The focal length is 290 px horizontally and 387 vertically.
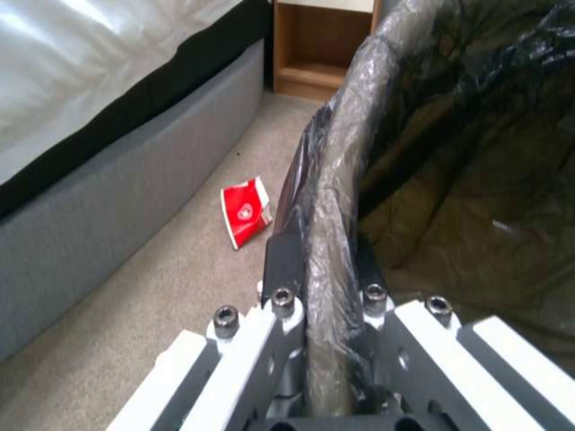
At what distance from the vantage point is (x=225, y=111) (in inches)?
31.48

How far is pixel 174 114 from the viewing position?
0.612 meters

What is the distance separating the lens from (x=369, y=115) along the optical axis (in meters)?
0.126

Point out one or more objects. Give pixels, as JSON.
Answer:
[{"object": "bin", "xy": [479, 180]}]

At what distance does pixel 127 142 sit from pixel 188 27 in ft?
0.710

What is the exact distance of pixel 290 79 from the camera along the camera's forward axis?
127.1 cm

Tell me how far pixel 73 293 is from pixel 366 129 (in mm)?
562

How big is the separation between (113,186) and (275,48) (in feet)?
2.913

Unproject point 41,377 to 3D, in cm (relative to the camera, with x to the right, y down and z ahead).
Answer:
(-36.3, 17.7, 42.6)

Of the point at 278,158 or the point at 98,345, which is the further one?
the point at 278,158

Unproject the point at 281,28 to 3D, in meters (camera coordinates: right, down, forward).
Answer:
(-0.021, -0.593, 1.214)

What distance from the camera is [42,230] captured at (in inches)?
16.44

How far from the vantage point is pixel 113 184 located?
503mm

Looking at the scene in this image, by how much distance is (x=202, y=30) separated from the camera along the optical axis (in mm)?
663

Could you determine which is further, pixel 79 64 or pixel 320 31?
pixel 320 31

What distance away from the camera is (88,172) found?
0.458 m

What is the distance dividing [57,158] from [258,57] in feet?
2.263

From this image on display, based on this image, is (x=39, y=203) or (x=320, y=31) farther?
(x=320, y=31)
